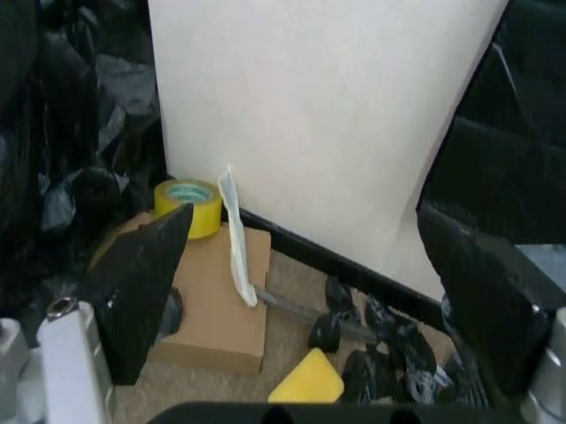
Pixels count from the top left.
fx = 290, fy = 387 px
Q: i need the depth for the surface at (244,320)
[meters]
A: 0.459 m
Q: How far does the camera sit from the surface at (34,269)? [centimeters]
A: 37.0 cm
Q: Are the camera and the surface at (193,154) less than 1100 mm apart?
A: yes
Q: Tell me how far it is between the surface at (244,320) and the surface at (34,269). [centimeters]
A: 28.8 cm
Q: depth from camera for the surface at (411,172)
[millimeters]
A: 432 mm
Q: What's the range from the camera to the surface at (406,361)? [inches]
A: 20.6 in
